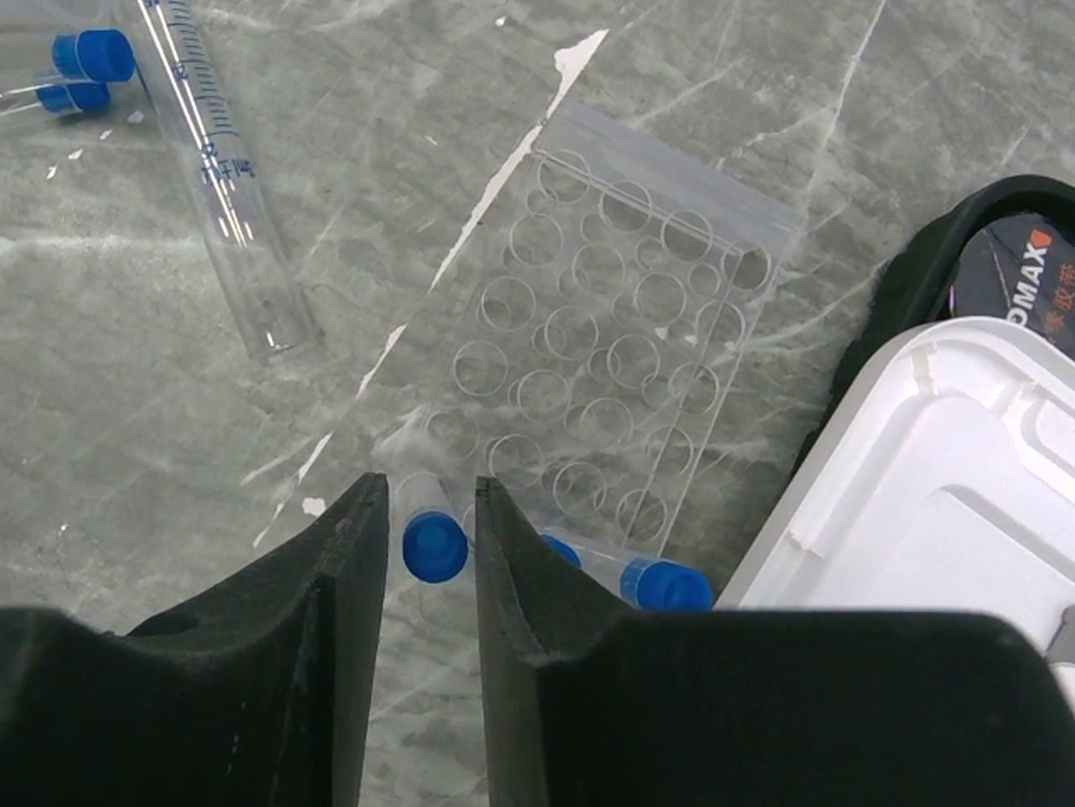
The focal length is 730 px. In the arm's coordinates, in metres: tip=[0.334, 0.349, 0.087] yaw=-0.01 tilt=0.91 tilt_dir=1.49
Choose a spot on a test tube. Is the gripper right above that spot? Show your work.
Test tube: at (26, 58)
Going straight down, the gripper lands at: (417, 470)
Gap right in the image ~ -0.114 m
Gap up in the image ~ 0.121 m
Image right, in the arm's axes = (cos(yaw), sin(yaw)) = (cos(-0.01), sin(-0.01)) = (1.000, -0.010)
Image up, in the arm's axes = (-sin(yaw), cos(yaw)) = (0.010, 1.000)
Move = gap right * image right + gap up * image up = -0.114 * (1.000, -0.010) + 0.121 * (0.010, 1.000) = (-0.113, 0.122) m
Target = tip + move = (0.334, 0.349) + (-0.113, 0.122) = (0.221, 0.471) m
Distance to move = sqrt((-0.113)**2 + 0.122**2) = 0.166 m
Lined up (within 0.02 m)? 0.166 >= 0.02, so no
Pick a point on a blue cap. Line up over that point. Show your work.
Blue cap: at (435, 542)
Going straight down, the gripper lands at: (417, 470)
Gap right in the image ~ 0.001 m
Gap up in the image ~ -0.009 m
Image right, in the arm's axes = (cos(yaw), sin(yaw)) = (cos(-0.01), sin(-0.01)) = (1.000, -0.010)
Image up, in the arm's axes = (-sin(yaw), cos(yaw)) = (0.010, 1.000)
Move = gap right * image right + gap up * image up = 0.001 * (1.000, -0.010) + (-0.009) * (0.010, 1.000) = (0.001, -0.009) m
Target = tip + move = (0.334, 0.349) + (0.001, -0.009) = (0.335, 0.340) m
Distance to move = sqrt(0.001**2 + (-0.009)**2) = 0.009 m
Lined up before moving (within 0.02 m)? 0.009 < 0.02, so yes
